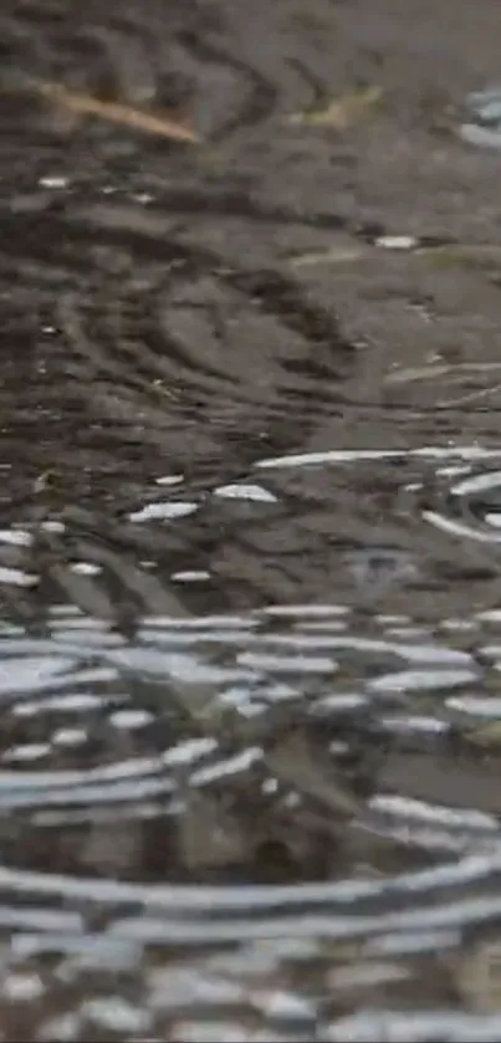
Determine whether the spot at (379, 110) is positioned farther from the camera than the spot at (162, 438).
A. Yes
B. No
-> A
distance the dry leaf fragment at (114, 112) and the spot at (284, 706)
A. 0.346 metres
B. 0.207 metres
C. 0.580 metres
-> A
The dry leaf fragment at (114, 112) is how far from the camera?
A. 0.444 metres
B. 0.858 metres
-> B
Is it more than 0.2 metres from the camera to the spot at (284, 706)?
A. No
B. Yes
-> B
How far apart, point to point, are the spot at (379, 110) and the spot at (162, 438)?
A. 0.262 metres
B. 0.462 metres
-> A
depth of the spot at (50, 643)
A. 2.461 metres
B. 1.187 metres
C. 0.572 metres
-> C
